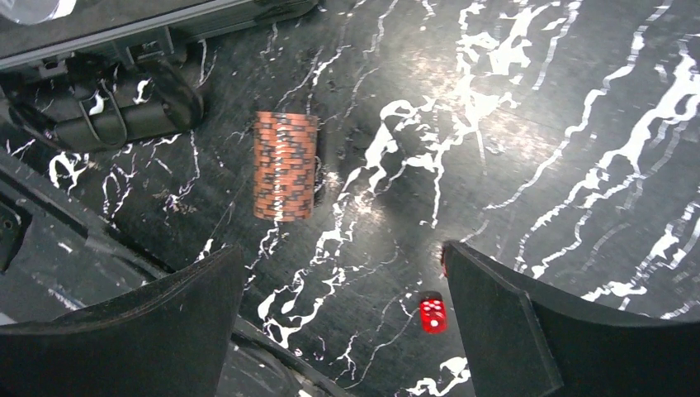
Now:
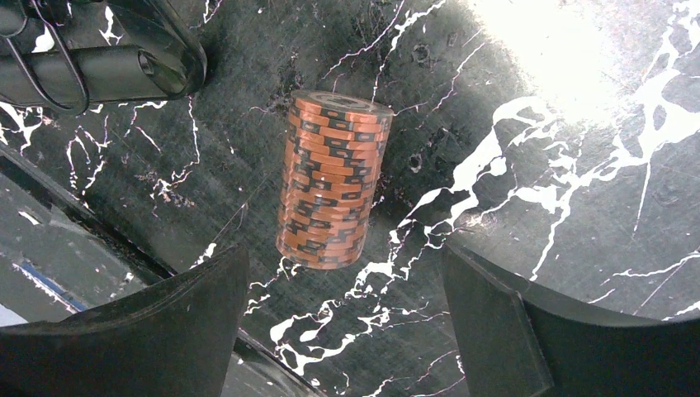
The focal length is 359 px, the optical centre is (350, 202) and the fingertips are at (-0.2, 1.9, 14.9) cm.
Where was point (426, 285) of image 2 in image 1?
[365, 243]
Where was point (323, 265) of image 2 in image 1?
[284, 217]
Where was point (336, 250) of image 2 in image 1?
[292, 206]
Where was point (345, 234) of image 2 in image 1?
[296, 194]
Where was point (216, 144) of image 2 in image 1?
[210, 162]
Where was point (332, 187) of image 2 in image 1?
[284, 161]
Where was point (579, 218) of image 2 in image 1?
[450, 172]
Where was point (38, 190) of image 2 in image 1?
[75, 223]
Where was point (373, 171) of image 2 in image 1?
[309, 151]
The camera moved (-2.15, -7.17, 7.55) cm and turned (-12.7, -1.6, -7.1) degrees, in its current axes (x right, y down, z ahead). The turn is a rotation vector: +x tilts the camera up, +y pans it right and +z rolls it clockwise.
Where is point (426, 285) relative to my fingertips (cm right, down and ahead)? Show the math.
In image 1: (365, 243)
Lens distortion: small
With the camera's turn undone = (365, 243) rotated by (12.7, 1.6, 7.1) degrees = (375, 165)
Parallax in y = 165 - 285 = -120 px
Pixels from centre = 165 - 202 = -37 px
Depth = (focal length × move down - pixels from centre × move ahead) / parallax = (359 × (-7.17) - (-37) × 7.55) / (-120) = (-2574.03 - (-279.35)) / (-120) = -2294.68 / (-120) = 19.1 cm
Right of the camera = (x - centre x) × depth / focal length = (426 - 350) × 19.1 / 359 = 4.0 cm
Down from the camera = (y - centre y) × depth / focal length = (285 - 202) × 19.1 / 359 = 4.4 cm
From the fingertips = (right, down, depth) - fingertips = (4.0, 4.4, 19.1) - (-0.2, 1.9, 14.9) = (4.2, 2.5, 4.2) cm
Is that point where the fingertips would close? no
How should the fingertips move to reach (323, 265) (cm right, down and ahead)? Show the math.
In image 1: (284, 217)
Lens distortion: small
With the camera's turn undone = (284, 217) rotated by (12.7, 1.6, 7.1) degrees = (297, 129)
Parallax in y = 129 - 265 = -136 px
Pixels from centre = 129 - 202 = -73 px
Depth = (focal length × move down - pixels from centre × move ahead) / parallax = (359 × (-7.17) - (-73) × 7.55) / (-136) = (-2574.03 - (-551.15)) / (-136) = -2022.88 / (-136) = 14.9 cm
Right of the camera = (x - centre x) × depth / focal length = (323 - 350) × 14.9 / 359 = -1.1 cm
Down from the camera = (y - centre y) × depth / focal length = (265 - 202) × 14.9 / 359 = 2.6 cm
From the fingertips = (right, down, depth) - fingertips = (-1.1, 2.6, 14.9) - (-0.2, 1.9, 14.9) = (-0.9, 0.7, 0.0) cm
Is that point where the fingertips would close? yes
